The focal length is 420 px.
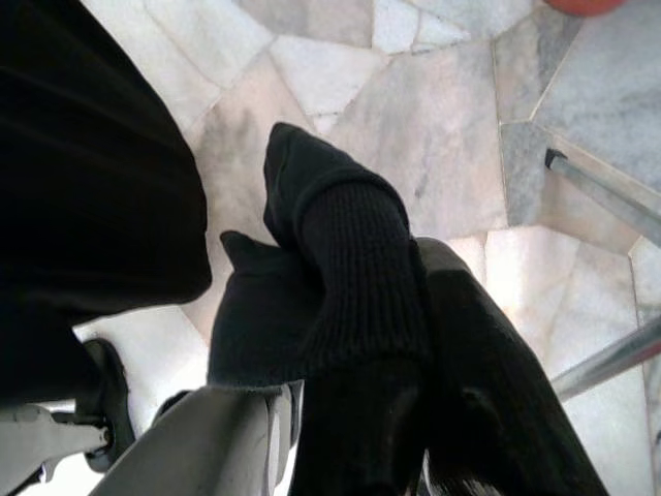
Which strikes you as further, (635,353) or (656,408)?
(656,408)

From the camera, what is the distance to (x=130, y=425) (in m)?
0.636

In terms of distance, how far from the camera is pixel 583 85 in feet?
2.246

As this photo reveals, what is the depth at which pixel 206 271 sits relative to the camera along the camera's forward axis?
0.594 meters

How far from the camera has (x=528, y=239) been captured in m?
0.663

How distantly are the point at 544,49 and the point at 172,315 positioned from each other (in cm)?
74.3

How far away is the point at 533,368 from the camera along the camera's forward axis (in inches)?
2.46

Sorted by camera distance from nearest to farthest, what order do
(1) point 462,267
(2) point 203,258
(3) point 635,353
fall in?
1. (1) point 462,267
2. (3) point 635,353
3. (2) point 203,258

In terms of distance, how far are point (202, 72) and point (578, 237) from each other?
2.186 feet

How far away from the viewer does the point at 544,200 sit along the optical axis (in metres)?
0.667

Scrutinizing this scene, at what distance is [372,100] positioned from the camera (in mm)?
677

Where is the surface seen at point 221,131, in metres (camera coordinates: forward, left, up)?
(0.678, 0.176, 0.182)

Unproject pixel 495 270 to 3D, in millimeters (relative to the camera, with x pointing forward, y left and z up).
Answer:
(658, -261, -42)

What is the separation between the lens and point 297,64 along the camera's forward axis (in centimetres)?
68.3

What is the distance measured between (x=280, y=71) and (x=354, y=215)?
0.676 m

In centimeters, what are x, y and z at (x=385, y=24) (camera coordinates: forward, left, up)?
(68.7, -9.2, 36.3)

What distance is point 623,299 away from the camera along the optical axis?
66.4 centimetres

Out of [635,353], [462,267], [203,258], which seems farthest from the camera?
[203,258]

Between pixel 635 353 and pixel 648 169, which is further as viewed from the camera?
pixel 648 169

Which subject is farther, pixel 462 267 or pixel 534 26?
pixel 534 26

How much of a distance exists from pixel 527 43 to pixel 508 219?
0.297 m

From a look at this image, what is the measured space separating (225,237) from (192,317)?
1.742 ft

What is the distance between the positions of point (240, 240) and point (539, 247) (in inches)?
25.32
